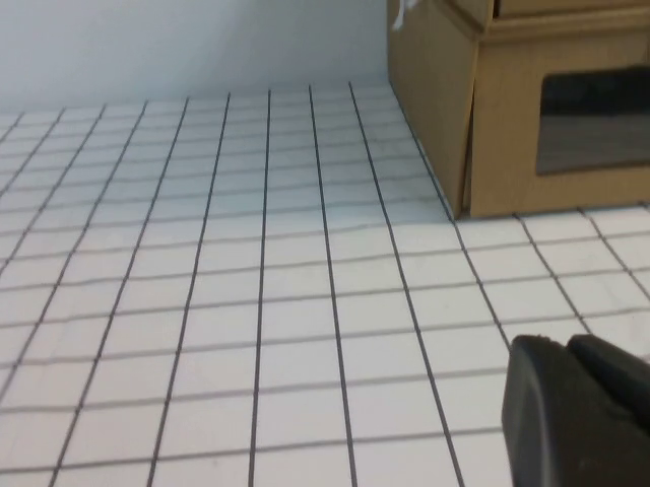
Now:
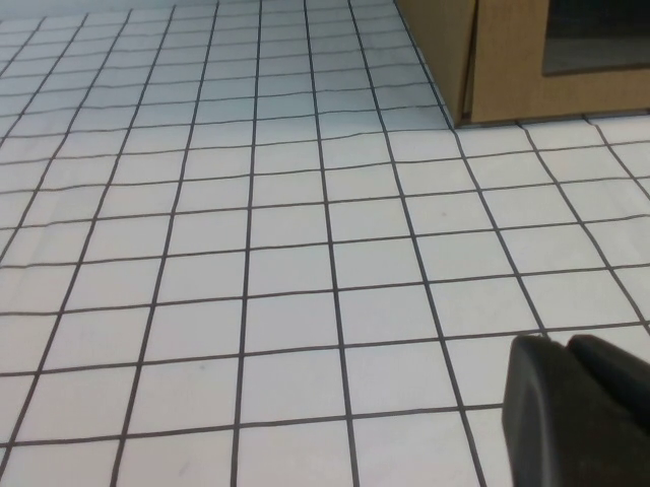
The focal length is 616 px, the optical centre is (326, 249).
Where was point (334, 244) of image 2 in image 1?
[342, 338]
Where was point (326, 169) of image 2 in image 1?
[333, 262]
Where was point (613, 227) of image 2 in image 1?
[611, 322]
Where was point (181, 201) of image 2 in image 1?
[194, 295]
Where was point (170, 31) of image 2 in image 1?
[184, 124]
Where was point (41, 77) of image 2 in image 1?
[61, 171]
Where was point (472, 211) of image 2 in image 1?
[474, 304]
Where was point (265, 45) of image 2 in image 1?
[274, 137]
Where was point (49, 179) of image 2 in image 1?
[68, 273]
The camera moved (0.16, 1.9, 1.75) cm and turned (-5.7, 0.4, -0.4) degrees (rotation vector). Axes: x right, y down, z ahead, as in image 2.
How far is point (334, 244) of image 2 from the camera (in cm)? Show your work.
Match in image 1: (342, 338)
Lens distortion: small
Without the rotation = (342, 338) rotated by (5.7, -0.4, 0.4) degrees = (337, 276)
Shift in y = 276 - 244 = 32 px
Pixels from centre = 276 - 249 = 27 px
Depth = (focal length * move down - pixels from centre * move ahead) / shift = (616 * 1.9 - 27 * 1.75) / 32 = (1170.4 - 47.25) / 32 = 1123.15 / 32 = 35.1 cm
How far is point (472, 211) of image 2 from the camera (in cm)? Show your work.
Match in image 1: (474, 304)
Lens distortion: small
Without the rotation = (474, 304) rotated by (5.7, -0.4, 0.4) degrees = (469, 244)
Shift in y = 244 - 211 = 33 px
Pixels from centre = 244 - 249 = -5 px
Depth = (focal length * move down - pixels from centre * move ahead) / shift = (616 * 1.9 - (-5) * 1.75) / 33 = (1170.4 - (-8.75)) / 33 = 1179.15 / 33 = 35.7 cm
